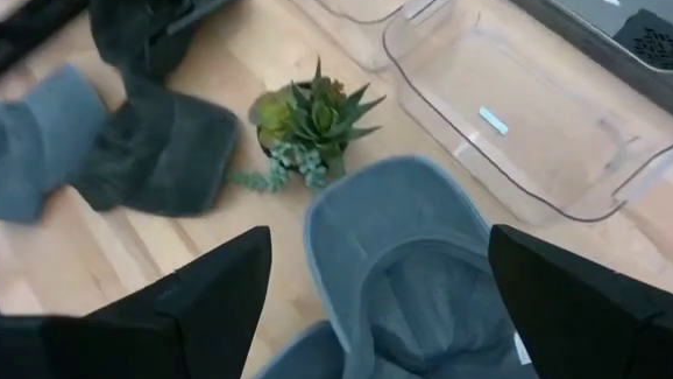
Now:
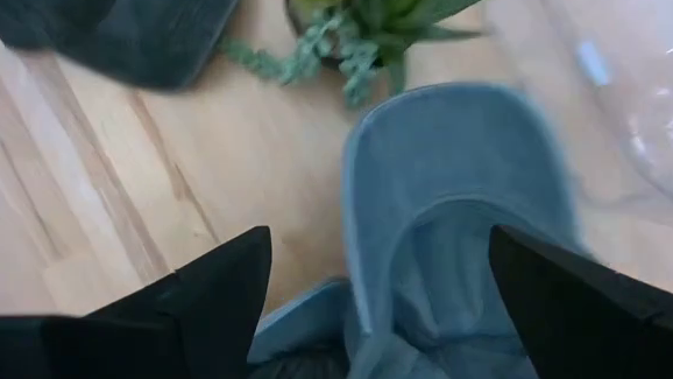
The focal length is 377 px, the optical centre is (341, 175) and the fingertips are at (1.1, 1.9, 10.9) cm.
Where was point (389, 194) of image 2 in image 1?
[348, 247]
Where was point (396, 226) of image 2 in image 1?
[362, 270]
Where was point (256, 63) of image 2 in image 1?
[252, 182]
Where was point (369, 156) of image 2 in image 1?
[325, 224]
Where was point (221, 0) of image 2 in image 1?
[221, 147]
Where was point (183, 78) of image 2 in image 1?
[203, 203]
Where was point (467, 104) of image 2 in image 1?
[391, 173]
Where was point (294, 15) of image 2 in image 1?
[264, 146]
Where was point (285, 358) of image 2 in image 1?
out of view
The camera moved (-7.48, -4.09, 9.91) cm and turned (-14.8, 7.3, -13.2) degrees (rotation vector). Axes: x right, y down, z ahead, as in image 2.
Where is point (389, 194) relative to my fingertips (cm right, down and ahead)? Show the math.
Match in image 1: (348, 247)
Lens distortion: small
Corrected for the turn = (348, 247) rotated by (14.8, -7.3, 13.2) degrees = (295, 144)
Parallax in x = 295 - 389 = -94 px
Pixels from centre = 295 - 341 = -46 px
Depth = (focal length · move right - pixels from centre · move ahead) / parallax = (377 · (-7.48) - (-46) · 9.91) / (-94) = (-2819.96 - (-455.86)) / (-94) = -2364.1 / (-94) = 25.1 cm
Right of the camera = (x - centre x) · depth / focal length = (389 - 341) · 25.1 / 377 = 3.2 cm
Down from the camera = (y - centre y) · depth / focal length = (194 - 175) · 25.1 / 377 = 1.3 cm
From the fingertips = (right, down, depth) - fingertips = (3.2, 1.3, 25.1) - (1.1, 1.9, 10.9) = (2.1, -0.6, 14.2) cm
Between the fingers? no
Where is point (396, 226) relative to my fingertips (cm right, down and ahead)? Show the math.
Match in image 1: (362, 270)
Lens distortion: small
Corrected for the turn = (362, 270) rotated by (14.8, -7.3, 13.2) degrees = (304, 168)
Parallax in x = 304 - 396 = -92 px
Pixels from centre = 304 - 341 = -37 px
Depth = (focal length · move right - pixels from centre · move ahead) / parallax = (377 · (-7.48) - (-37) · 9.91) / (-92) = (-2819.96 - (-366.67)) / (-92) = -2453.29 / (-92) = 26.7 cm
Right of the camera = (x - centre x) · depth / focal length = (396 - 341) · 26.7 / 377 = 3.9 cm
Down from the camera = (y - centre y) · depth / focal length = (226 - 175) · 26.7 / 377 = 3.6 cm
From the fingertips = (right, down, depth) - fingertips = (3.9, 3.6, 26.7) - (1.1, 1.9, 10.9) = (2.8, 1.7, 15.8) cm
Between the fingers? no
